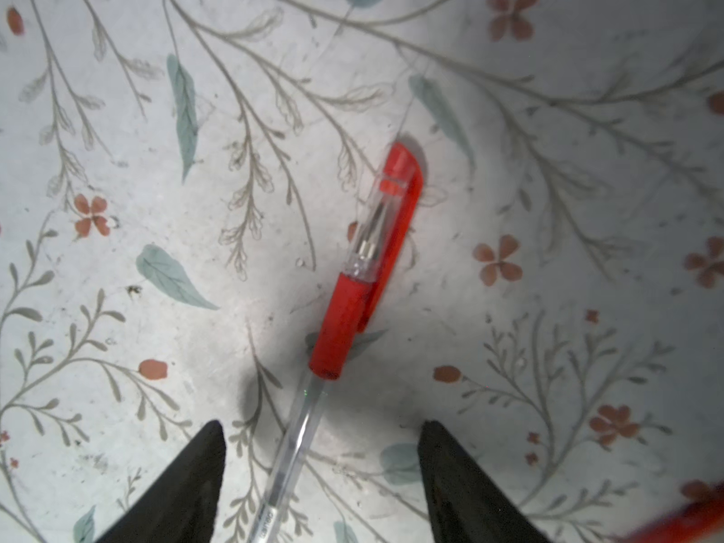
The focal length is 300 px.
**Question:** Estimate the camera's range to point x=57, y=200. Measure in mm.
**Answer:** approximately 93 millimetres

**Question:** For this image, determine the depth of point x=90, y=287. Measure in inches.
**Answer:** approximately 3.8 inches

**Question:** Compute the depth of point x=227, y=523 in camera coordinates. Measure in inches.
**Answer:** approximately 3.0 inches

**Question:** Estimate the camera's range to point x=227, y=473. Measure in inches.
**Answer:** approximately 2.9 inches

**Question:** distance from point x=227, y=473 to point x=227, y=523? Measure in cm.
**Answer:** approximately 1.5 centimetres

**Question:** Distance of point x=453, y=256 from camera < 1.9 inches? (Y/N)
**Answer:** N

